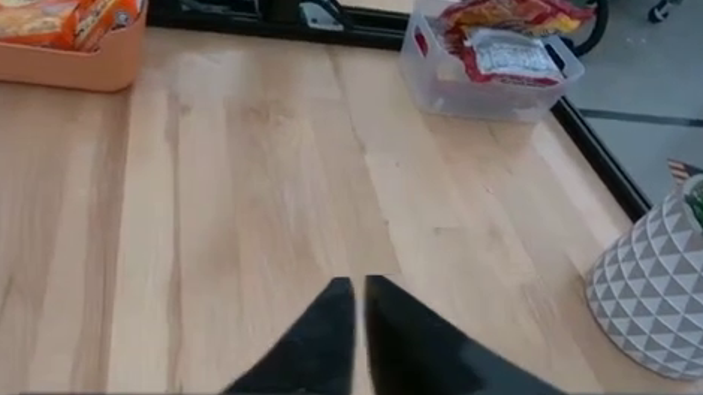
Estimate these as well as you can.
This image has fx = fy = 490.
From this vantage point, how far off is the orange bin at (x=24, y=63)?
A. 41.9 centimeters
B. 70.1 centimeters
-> A. 41.9 centimeters
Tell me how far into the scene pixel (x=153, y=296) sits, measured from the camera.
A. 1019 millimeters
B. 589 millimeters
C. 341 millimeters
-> C. 341 millimeters
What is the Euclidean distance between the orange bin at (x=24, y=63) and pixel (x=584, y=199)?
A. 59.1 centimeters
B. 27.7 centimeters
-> A. 59.1 centimeters
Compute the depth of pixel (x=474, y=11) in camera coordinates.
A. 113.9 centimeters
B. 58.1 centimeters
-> B. 58.1 centimeters
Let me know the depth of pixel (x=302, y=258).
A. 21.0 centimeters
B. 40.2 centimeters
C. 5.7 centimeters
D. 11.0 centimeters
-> B. 40.2 centimeters
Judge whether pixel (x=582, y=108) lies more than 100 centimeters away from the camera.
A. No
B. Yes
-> B. Yes
